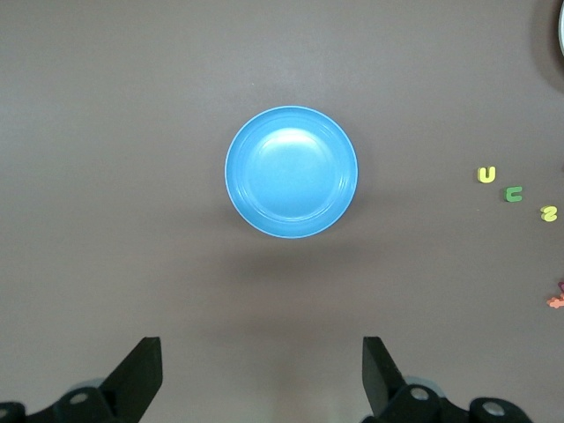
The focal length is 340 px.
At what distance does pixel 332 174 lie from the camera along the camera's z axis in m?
0.522

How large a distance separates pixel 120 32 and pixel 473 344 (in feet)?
2.486

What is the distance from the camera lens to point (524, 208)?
0.538 m

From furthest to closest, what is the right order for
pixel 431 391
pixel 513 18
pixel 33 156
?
1. pixel 33 156
2. pixel 513 18
3. pixel 431 391

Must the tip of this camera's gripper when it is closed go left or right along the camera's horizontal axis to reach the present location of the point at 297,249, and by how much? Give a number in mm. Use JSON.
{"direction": "right", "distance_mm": 31}

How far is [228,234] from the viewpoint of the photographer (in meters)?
0.555

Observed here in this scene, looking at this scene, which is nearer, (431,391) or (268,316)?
(431,391)

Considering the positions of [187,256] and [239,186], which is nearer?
[239,186]

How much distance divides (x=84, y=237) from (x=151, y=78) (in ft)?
0.918

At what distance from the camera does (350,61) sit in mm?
492

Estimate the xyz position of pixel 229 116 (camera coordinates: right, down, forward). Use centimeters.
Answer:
(-8.3, -14.8, 51.3)

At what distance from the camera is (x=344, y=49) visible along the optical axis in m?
0.489

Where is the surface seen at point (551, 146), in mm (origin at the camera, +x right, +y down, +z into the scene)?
(405, -105, 515)

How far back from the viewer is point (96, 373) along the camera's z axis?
24.43 inches

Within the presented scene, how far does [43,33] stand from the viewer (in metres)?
0.490

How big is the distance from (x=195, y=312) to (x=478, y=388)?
20.73 inches

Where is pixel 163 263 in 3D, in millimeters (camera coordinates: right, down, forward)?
(-202, 79, 569)

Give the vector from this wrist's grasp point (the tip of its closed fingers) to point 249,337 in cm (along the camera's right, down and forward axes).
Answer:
(-5.1, 15.1, 43.3)

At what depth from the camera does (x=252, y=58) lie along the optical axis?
0.494m

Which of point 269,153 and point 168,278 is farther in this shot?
point 168,278

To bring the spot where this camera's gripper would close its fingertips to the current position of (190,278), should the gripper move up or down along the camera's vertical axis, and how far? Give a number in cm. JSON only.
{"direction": "down", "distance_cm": 4.3}

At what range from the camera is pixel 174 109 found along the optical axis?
0.512 metres

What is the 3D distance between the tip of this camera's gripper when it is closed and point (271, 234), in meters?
0.367

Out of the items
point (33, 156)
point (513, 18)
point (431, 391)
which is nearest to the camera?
point (431, 391)

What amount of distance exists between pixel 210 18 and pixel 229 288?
16.31 inches

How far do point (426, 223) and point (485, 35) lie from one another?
0.282 meters

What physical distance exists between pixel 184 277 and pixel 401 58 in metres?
0.479
